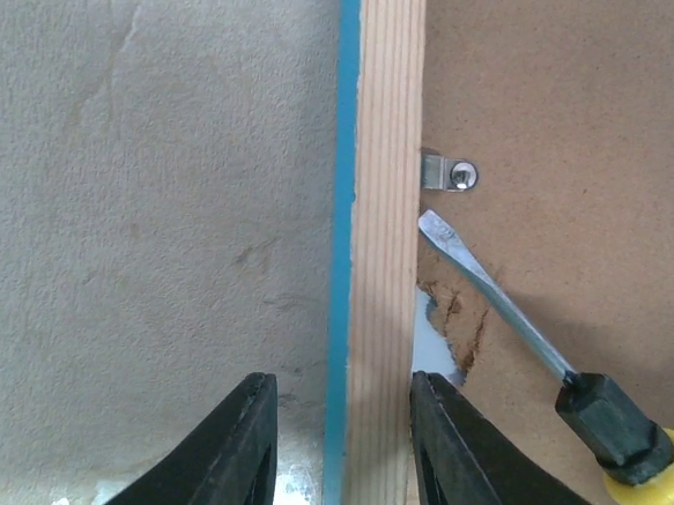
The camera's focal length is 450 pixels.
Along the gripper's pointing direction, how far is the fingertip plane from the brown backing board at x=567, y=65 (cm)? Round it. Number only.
5

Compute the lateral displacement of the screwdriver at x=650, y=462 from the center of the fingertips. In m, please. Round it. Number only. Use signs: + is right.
0.06

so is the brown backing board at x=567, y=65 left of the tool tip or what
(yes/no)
No

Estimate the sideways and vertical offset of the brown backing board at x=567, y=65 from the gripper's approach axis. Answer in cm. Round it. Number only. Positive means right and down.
(6, -6)

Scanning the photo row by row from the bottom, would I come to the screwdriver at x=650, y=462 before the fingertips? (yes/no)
Yes

